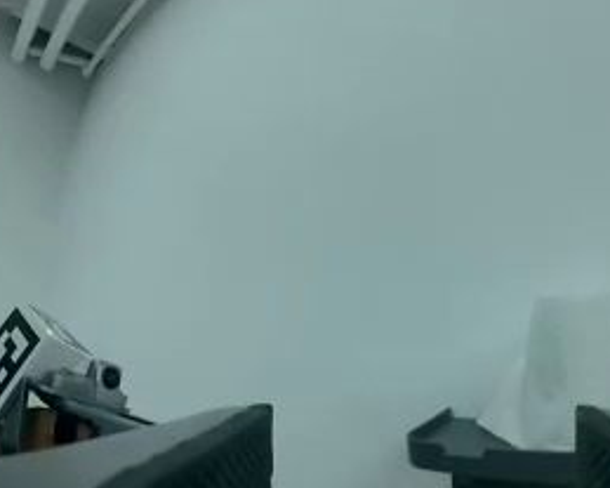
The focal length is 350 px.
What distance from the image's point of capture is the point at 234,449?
7.8cm

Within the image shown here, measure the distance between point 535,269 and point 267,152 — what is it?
429 mm

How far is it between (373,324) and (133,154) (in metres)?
0.961

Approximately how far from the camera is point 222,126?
0.685 m

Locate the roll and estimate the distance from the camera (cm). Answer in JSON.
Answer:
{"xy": [580, 345], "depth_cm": 17.0}

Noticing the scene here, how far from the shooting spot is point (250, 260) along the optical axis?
53.1 cm

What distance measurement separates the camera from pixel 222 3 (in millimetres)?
898

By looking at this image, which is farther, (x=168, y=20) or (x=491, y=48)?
(x=168, y=20)

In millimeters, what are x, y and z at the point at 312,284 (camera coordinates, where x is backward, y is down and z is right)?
(-436, 48, 8)

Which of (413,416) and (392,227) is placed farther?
(392,227)

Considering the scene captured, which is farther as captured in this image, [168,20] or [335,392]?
[168,20]

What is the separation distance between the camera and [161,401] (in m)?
0.659

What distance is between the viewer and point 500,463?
0.171 m

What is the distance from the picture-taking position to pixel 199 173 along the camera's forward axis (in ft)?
2.320

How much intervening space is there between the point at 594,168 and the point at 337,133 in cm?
31.5

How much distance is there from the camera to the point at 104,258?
1044 millimetres

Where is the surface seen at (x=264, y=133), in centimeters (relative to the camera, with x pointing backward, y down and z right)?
(-57.7, -17.6, -6.9)

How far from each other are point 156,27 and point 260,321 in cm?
140.1
